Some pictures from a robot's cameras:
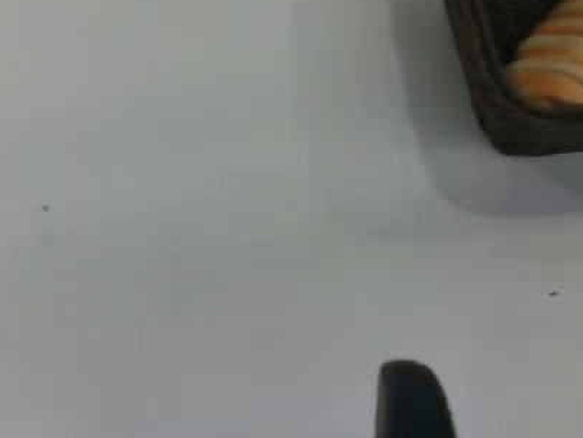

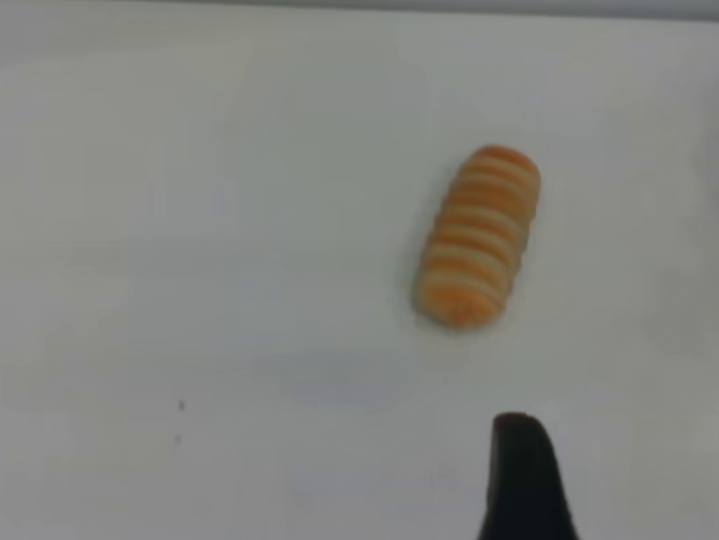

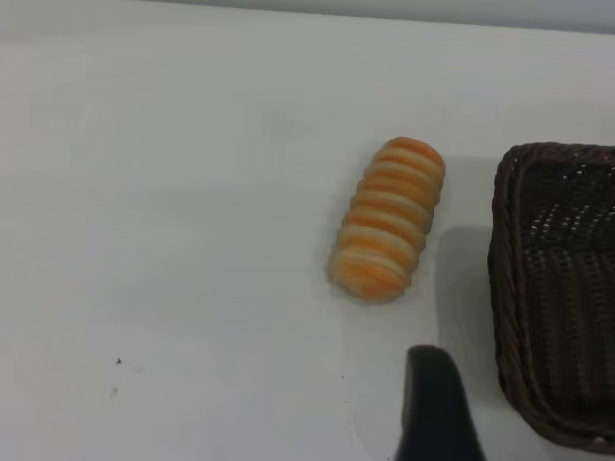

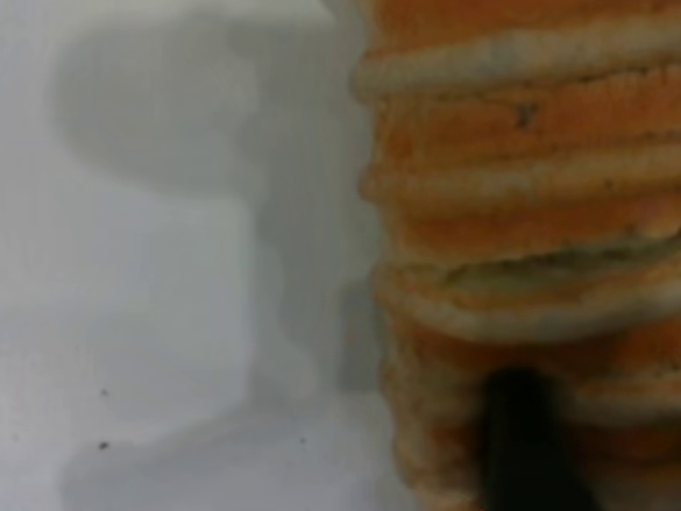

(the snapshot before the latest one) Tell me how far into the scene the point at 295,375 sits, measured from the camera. 48.2 cm
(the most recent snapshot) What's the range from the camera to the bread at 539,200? 10.3 cm
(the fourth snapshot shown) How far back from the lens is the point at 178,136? 12.6 cm
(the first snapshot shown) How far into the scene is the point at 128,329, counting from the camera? 49.5 cm
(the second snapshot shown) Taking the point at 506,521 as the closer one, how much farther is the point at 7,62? 55.1 cm
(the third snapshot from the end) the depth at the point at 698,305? 55.0 cm
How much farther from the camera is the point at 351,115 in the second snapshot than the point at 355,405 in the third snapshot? 15.6 cm
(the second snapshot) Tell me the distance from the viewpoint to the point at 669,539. 46.2 cm
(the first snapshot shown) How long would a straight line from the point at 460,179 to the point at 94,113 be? 22.9 cm
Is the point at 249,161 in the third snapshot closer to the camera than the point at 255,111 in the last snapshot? no
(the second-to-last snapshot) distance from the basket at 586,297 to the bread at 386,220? 16.4 cm
